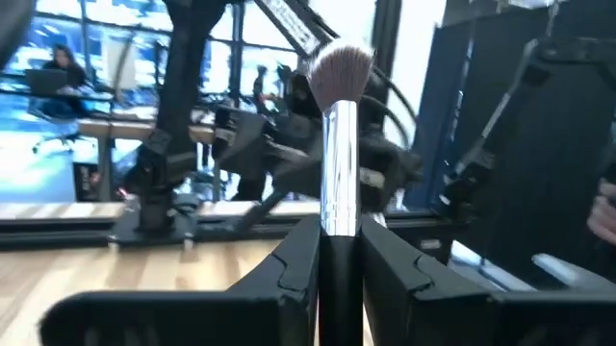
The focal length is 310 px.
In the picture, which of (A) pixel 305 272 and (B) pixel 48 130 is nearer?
(A) pixel 305 272

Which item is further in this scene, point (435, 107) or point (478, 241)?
point (435, 107)

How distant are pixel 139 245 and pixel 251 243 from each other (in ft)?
0.580

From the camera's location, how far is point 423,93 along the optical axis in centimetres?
281.4

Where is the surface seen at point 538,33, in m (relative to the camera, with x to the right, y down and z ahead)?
(1.375, -0.862, 1.857)

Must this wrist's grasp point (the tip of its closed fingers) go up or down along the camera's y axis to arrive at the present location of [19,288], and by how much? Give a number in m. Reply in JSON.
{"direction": "down", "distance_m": 0.121}

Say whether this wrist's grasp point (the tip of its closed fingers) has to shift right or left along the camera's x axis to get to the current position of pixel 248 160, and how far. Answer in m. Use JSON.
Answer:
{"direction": "left", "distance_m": 0.065}

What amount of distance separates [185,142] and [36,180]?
3284mm

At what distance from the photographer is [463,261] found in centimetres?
235.7

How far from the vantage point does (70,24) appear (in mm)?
3495

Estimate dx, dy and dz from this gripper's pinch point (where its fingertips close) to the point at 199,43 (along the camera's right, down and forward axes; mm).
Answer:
(-163, -202, 320)

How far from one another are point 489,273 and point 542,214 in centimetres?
57.3

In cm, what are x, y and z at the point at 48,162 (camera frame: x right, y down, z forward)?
(-277.7, -14.0, 327.7)

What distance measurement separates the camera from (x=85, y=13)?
3.501m

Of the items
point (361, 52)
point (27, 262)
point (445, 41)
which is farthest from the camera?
point (445, 41)

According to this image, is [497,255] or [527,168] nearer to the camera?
[527,168]

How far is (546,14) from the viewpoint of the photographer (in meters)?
1.816

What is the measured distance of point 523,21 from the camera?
6.366ft

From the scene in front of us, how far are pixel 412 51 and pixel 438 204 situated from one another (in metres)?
3.386

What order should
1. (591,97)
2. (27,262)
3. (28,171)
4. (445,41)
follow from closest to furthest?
(27,262), (591,97), (445,41), (28,171)

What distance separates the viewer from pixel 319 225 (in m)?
0.096

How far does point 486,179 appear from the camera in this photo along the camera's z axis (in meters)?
0.645

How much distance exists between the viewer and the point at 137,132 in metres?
1.563

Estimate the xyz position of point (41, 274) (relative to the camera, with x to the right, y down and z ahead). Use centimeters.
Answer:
(-35.8, 13.2, 41.3)

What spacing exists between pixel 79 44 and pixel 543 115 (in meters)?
4.539

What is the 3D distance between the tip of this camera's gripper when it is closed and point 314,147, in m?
0.162

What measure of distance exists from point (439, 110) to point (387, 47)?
2377 millimetres
